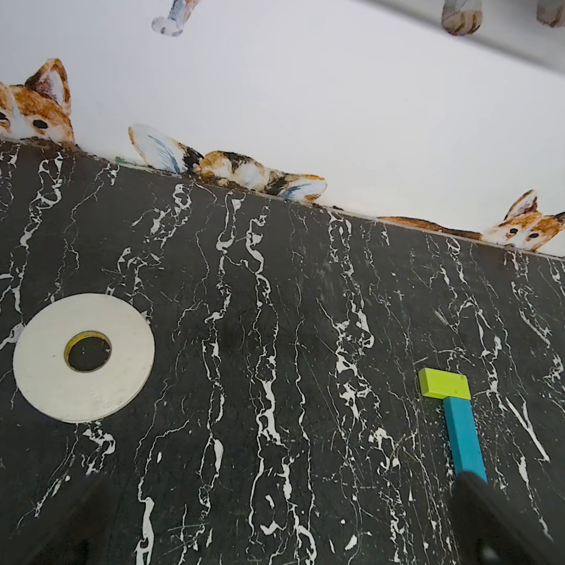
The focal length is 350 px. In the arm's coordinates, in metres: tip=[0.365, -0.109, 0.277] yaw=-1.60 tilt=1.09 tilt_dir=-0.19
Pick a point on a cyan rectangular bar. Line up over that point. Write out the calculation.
Cyan rectangular bar: pixel (466, 451)
Spot straight below the gripper: (189, 531)
Offset right in the image ≈ 0.289 m
Offset up in the image ≈ 0.072 m
Image right, in the arm's axes = (cos(yaw), sin(yaw)) = (cos(-1.60), sin(-1.60)) = (-0.029, -1.000)
Image up, in the arm's axes = (-sin(yaw), cos(yaw)) = (1.000, -0.029)
Move = offset right * image right + offset up * image up = 0.289 * (-0.029, -1.000) + 0.072 * (1.000, -0.029) = (0.064, -0.291) m
Target = tip + move = (0.365, -0.109) + (0.064, -0.291) = (0.429, -0.400) m
Length of the move = sqrt(0.064^2 + (-0.291)^2) = 0.298 m
Lined up before the move (within 0.02 m)? 0.298 >= 0.02, so no
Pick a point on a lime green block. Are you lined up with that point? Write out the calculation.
Lime green block: pixel (442, 385)
Spot straight below the gripper: (189, 531)
Offset right in the image ≈ 0.278 m
Offset up in the image ≈ 0.142 m
Image right, in the arm's axes = (cos(yaw), sin(yaw)) = (cos(-1.60), sin(-1.60)) = (-0.029, -1.000)
Image up, in the arm's axes = (-sin(yaw), cos(yaw)) = (1.000, -0.029)
Move = offset right * image right + offset up * image up = 0.278 * (-0.029, -1.000) + 0.142 * (1.000, -0.029) = (0.134, -0.282) m
Target = tip + move = (0.365, -0.109) + (0.134, -0.282) = (0.499, -0.391) m
Length of the move = sqrt(0.134^2 + (-0.282)^2) = 0.312 m
Lined up (within 0.02 m)? 0.312 >= 0.02, so no
